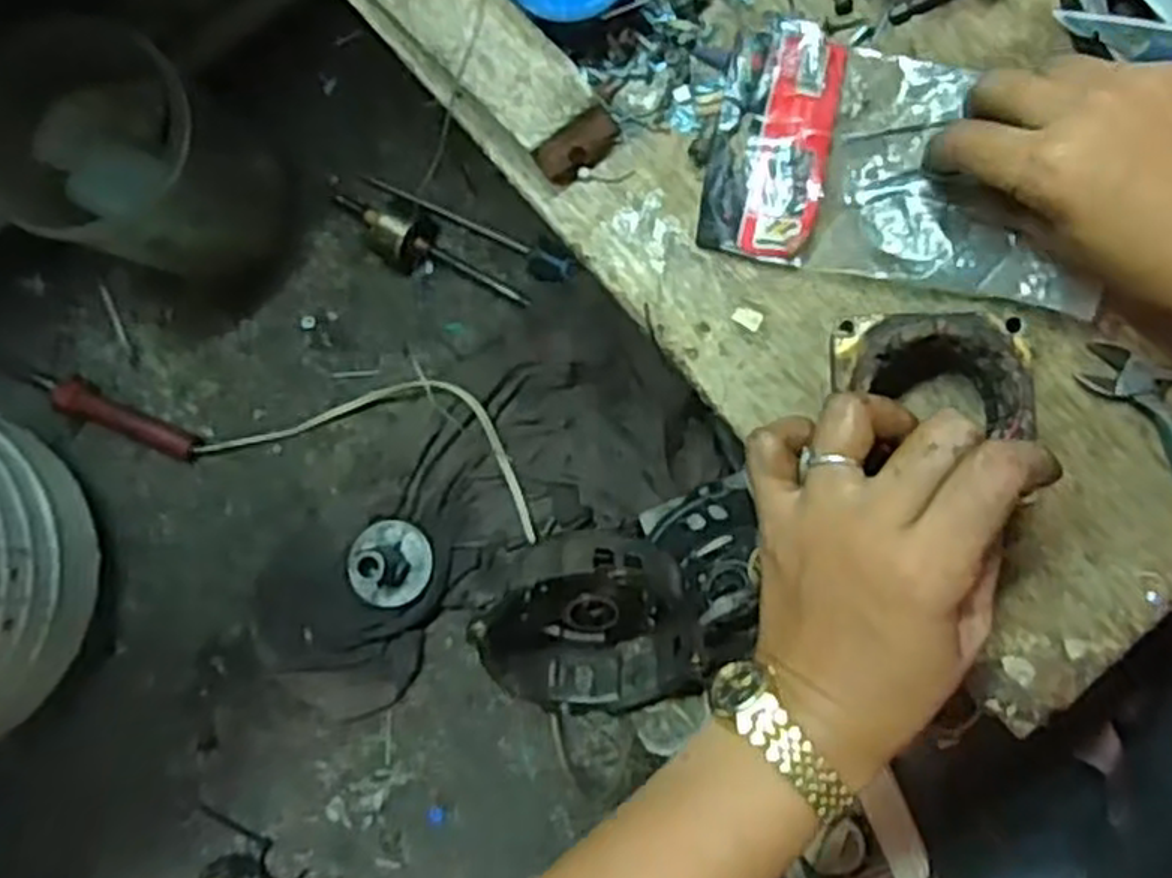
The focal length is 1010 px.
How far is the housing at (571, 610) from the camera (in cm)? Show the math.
Opposite edges: (470, 627), (700, 627)
Physical size ≈ 9.7 cm
Size in pixels = 700 − 470 = 230 px
Distance from the camera = focal length × physical size / size in pixels = 1010 × 9.7 / 230 = 42.6 cm
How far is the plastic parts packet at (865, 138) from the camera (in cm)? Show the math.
Opposite edges: (698, 227), (1099, 301)
Physical size ≈ 17.1 cm
Size in pixels = √((1099 − 698)² + (301 − 227)²) = 408 px
Distance from the camera = focal length × physical size / size in pixels = 1010 × 17.1 / 408 = 42.3 cm
